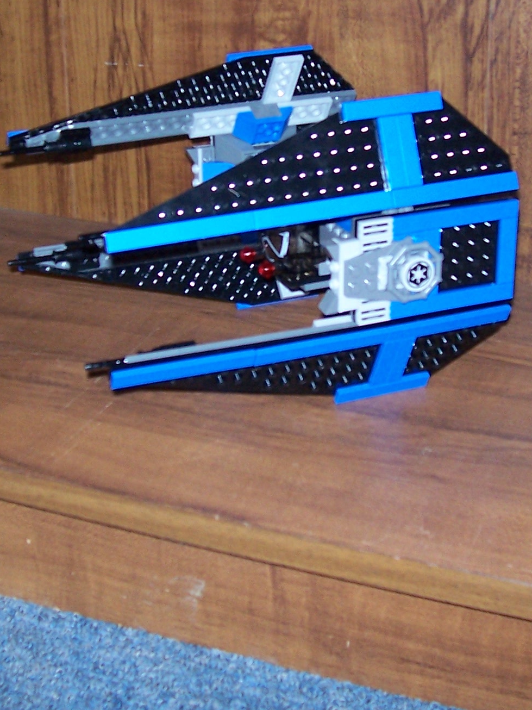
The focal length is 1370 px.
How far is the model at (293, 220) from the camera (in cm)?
66.3
